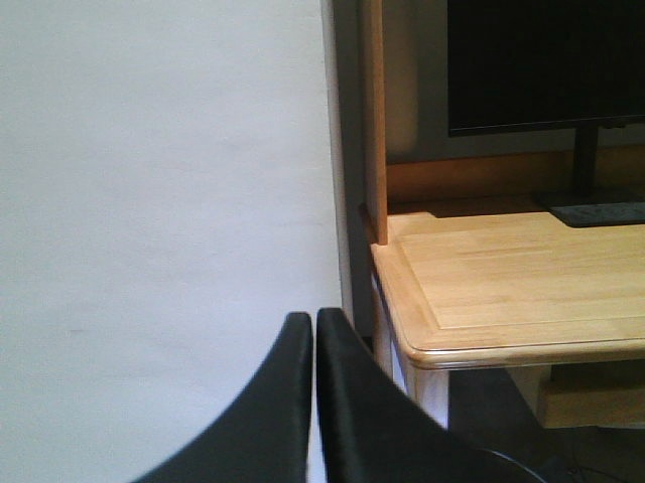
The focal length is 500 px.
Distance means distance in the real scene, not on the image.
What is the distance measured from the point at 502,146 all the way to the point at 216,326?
653mm

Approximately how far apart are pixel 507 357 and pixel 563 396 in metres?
0.092

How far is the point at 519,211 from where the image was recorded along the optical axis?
89.5 cm

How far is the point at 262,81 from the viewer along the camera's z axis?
727mm

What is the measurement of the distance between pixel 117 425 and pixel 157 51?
0.668 metres

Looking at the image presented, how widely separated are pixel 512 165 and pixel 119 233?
73.6 cm

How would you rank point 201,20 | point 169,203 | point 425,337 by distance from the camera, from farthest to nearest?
point 169,203 → point 201,20 → point 425,337

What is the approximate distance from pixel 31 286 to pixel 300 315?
0.867 metres

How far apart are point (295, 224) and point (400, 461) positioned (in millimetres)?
736

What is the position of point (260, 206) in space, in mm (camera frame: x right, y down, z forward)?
(-82, -22, 789)

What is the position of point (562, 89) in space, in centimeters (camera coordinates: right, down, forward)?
(39.8, -21.0, 80.2)

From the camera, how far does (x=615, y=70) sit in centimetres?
79.2

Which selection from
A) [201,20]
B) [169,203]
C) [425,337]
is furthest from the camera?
[169,203]

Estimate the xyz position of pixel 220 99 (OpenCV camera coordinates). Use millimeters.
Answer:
(-136, -179, 736)

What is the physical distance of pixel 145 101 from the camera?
73.8cm

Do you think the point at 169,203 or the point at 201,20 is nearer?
the point at 201,20

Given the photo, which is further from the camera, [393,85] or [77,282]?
[393,85]

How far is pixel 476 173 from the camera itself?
991mm

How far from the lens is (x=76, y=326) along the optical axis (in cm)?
86.2

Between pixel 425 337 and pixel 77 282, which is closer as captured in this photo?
pixel 425 337

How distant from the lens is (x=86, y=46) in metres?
0.714

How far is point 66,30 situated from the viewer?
0.707 metres

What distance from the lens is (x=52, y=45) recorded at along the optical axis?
0.713 metres
